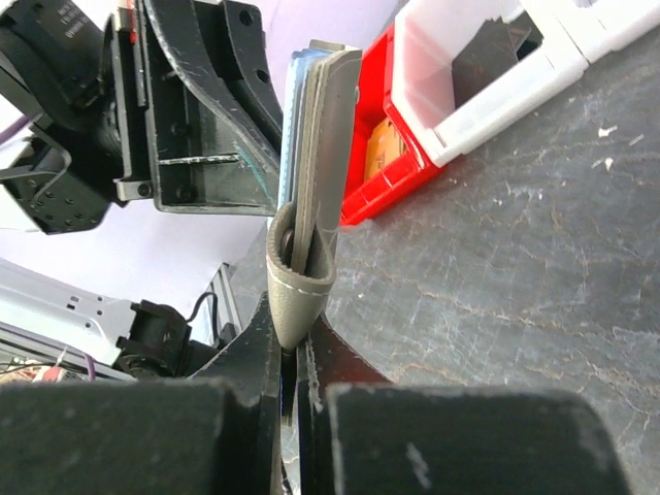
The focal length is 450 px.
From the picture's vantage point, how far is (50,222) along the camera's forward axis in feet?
1.042

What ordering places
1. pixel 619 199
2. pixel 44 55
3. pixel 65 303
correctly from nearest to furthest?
1. pixel 44 55
2. pixel 619 199
3. pixel 65 303

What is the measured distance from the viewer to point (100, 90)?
0.250 m

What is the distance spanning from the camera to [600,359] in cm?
22.9

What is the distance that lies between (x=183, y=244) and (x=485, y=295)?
0.636 metres

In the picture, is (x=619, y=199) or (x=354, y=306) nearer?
(x=619, y=199)

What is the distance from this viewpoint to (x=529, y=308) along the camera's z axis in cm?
27.3

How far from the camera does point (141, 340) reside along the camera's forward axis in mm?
487

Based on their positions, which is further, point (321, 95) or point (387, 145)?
point (387, 145)

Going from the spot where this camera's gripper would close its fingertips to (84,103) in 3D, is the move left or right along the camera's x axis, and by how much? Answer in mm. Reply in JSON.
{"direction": "left", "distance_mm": 132}

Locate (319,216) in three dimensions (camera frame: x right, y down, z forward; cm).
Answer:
(-0.3, -0.7, 10.0)

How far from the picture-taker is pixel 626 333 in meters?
0.225

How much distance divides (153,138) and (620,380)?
0.802 ft

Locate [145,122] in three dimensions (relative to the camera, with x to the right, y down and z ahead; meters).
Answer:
(-0.089, -0.061, 0.209)

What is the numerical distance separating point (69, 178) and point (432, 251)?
274 millimetres

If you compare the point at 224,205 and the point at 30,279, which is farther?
the point at 30,279

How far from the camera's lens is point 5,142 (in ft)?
1.042

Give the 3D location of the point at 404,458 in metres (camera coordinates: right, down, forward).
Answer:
(0.005, 0.014, 0.031)

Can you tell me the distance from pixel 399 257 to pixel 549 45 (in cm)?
19.1

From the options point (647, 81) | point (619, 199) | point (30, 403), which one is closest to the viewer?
point (30, 403)

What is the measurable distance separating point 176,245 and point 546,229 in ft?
2.198

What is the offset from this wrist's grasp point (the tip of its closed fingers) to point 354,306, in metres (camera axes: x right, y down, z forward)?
(0.035, 0.038, 0.272)

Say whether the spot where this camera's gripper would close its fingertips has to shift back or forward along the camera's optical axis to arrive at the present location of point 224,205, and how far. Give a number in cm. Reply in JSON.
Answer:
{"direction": "forward", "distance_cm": 4.4}

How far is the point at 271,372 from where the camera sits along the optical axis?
0.267 ft

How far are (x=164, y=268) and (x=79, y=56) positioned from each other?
2.024 feet

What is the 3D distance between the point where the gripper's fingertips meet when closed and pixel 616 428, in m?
0.167

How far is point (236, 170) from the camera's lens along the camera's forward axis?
18.8 centimetres
